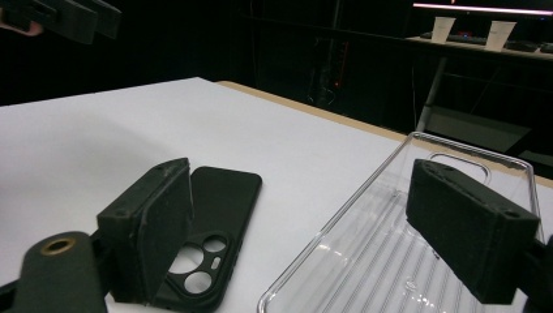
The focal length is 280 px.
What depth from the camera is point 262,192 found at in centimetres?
30.6

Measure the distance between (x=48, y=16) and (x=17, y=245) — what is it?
173mm

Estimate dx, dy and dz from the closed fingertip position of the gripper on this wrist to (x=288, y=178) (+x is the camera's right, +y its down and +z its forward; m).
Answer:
(0.006, 0.019, 0.221)

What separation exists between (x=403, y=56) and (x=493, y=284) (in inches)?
70.45

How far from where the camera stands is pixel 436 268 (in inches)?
8.94

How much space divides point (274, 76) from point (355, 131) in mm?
1340

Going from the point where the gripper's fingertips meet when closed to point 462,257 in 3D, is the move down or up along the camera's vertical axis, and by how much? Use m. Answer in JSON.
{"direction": "down", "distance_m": 0.019}

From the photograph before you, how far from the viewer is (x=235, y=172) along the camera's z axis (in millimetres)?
315

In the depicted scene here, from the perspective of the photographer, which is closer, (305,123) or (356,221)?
(356,221)

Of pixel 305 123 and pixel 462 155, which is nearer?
pixel 462 155

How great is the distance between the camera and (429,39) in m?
1.301

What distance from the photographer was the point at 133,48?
1188 millimetres

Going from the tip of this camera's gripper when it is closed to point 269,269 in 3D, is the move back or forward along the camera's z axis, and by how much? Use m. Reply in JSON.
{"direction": "forward", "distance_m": 0.105}

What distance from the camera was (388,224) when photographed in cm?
27.1

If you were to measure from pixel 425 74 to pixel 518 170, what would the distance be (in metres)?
1.657

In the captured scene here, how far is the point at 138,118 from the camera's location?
0.456 metres

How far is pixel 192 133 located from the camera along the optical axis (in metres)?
0.421

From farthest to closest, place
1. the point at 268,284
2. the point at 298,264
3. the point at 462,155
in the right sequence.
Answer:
the point at 462,155
the point at 268,284
the point at 298,264

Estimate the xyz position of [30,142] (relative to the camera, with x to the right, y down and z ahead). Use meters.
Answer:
(-0.314, -0.017, 0.360)

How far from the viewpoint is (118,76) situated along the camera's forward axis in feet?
3.789

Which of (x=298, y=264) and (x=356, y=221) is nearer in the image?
(x=298, y=264)

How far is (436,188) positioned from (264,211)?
211mm

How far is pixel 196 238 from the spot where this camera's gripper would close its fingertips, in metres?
0.148

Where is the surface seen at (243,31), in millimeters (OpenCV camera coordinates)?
(-178, -675, 1537)

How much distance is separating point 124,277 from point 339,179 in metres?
0.298

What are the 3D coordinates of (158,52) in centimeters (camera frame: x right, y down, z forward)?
(-54.7, -48.0, 131.2)

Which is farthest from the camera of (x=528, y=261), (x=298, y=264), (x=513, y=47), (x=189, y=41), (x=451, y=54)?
(x=189, y=41)
